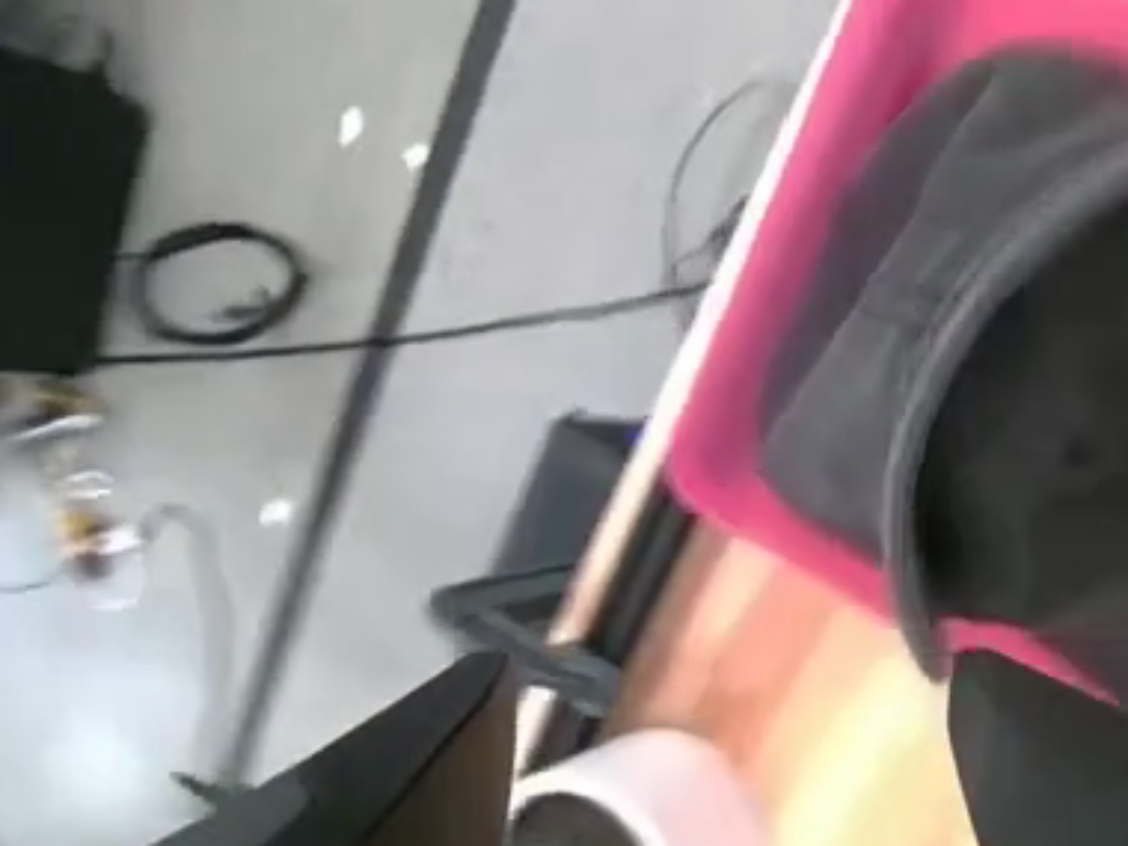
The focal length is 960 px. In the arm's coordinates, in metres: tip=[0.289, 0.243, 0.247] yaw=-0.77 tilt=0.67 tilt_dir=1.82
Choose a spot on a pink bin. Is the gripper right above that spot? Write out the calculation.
Pink bin: pixel (740, 411)
Going straight down, the gripper lands at: (1061, 591)
Error right in the image: about -0.112 m
Error up in the image: about 0.056 m
Image right, in the arm's axes = (cos(yaw), sin(yaw)) = (cos(-0.77), sin(-0.77)) = (0.718, -0.696)
Image up, in the arm's axes = (-sin(yaw), cos(yaw)) = (0.696, 0.718)
Move = error right * image right + error up * image up = -0.112 * (0.718, -0.696) + 0.056 * (0.696, 0.718) = (-0.041, 0.118) m
Target = tip + move = (0.289, 0.243) + (-0.041, 0.118) = (0.248, 0.361) m
Distance to move = sqrt((-0.041)^2 + 0.118^2) = 0.125 m
Lined up (within 0.02 m)? 0.125 >= 0.02, so no
